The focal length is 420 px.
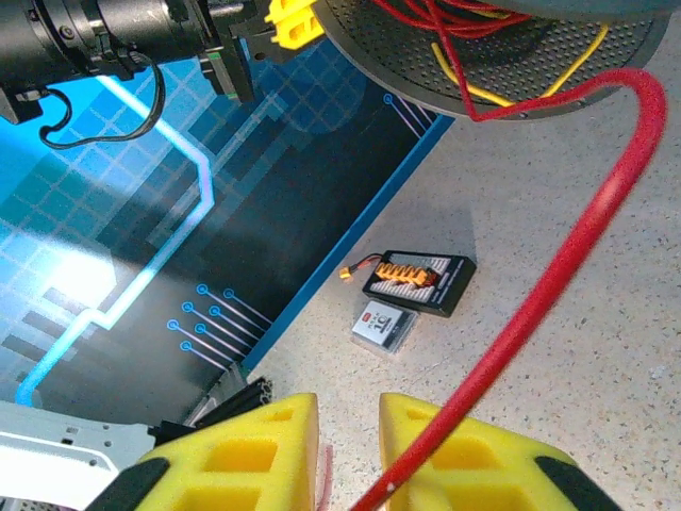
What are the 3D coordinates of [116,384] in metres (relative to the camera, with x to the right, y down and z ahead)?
(-0.355, 0.197, 0.650)

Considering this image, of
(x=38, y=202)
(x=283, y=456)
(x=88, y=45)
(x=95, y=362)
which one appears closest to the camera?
(x=283, y=456)

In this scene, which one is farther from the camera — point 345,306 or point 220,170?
point 220,170

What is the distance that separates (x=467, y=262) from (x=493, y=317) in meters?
0.072

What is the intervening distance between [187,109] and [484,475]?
64.1 cm

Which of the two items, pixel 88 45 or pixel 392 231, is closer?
pixel 88 45

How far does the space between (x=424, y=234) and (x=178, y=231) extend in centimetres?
36.6

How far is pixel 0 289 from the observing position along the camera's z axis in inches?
22.08

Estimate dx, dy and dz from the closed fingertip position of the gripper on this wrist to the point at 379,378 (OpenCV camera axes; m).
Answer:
(0.039, 0.093, 0.355)

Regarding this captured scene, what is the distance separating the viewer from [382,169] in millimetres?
743

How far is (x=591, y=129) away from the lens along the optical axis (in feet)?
1.489

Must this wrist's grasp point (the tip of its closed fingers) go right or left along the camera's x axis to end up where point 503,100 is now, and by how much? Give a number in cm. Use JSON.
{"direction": "right", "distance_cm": 7.7}

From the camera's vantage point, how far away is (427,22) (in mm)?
201

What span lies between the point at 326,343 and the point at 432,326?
0.171 meters

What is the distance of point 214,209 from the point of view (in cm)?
64.5

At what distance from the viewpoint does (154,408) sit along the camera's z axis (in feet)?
2.242

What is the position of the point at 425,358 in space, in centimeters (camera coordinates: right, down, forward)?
(8.4, 9.9, 42.1)

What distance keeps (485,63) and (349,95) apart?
0.515 metres

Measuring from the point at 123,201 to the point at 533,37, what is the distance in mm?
565

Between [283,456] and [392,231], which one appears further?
[392,231]

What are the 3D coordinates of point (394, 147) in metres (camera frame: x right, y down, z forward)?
(0.093, -0.200, 0.742)

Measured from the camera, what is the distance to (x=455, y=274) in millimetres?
437

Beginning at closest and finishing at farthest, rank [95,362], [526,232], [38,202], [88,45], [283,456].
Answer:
[283,456] < [88,45] < [526,232] < [38,202] < [95,362]

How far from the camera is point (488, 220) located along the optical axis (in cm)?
48.0

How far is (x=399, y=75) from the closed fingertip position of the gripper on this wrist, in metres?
0.174

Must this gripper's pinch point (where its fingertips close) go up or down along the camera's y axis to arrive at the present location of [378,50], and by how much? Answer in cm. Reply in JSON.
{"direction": "up", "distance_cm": 14.0}

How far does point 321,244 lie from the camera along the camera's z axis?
73.0cm
